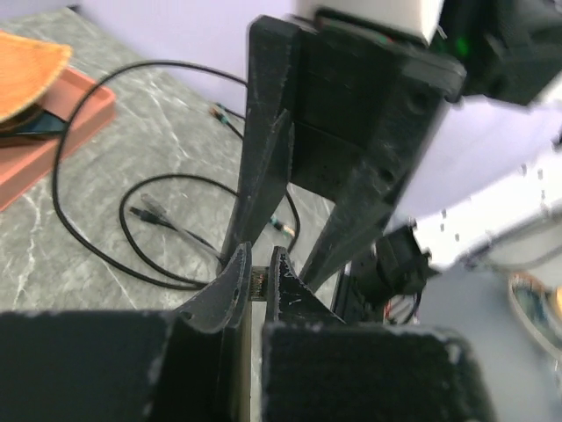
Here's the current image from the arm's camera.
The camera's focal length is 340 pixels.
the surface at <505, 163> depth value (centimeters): 66.1
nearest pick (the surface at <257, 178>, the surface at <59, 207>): surface at <257, 178>
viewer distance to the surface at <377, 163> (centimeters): 14.3
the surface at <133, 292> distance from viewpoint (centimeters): 40.0
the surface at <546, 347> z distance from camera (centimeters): 69.5
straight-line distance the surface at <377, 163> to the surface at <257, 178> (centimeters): 5.4
